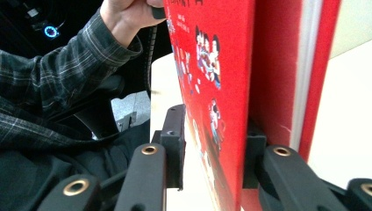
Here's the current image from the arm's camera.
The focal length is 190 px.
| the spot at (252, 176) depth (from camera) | 78 mm |
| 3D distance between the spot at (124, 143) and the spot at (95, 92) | 145 mm |
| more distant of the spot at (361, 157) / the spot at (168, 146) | the spot at (361, 157) |
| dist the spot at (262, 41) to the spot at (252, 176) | 54 mm |
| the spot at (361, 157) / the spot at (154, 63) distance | 485 mm |
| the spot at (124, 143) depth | 408 mm |
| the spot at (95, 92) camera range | 450 mm |
